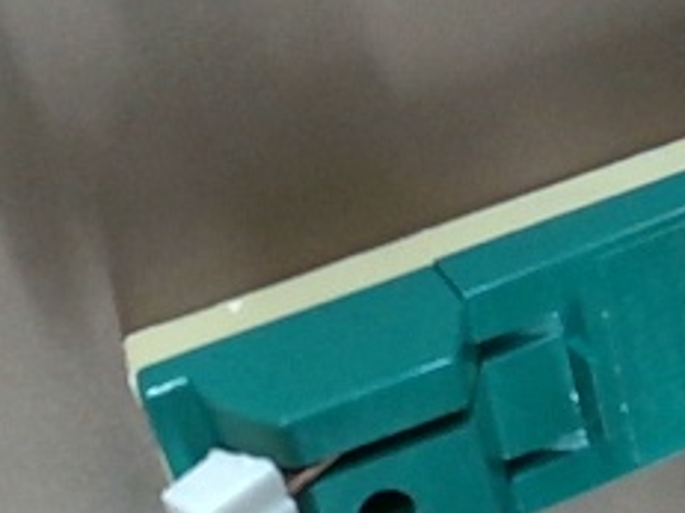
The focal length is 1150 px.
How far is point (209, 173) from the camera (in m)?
0.19
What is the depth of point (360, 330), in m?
0.17
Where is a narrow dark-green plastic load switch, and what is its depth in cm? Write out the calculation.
Pixel: (511, 357)
Edges: (471, 218), (570, 497)
Size in pixels = sqrt((570 - 471)^2 + (497 - 218)^2) = 296 px
Real size ≈ 4.9 cm
Distance from the camera = focal length * real size / size in pixels = 1150 * 4.9 / 296 = 19.0 cm
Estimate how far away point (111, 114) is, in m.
0.18
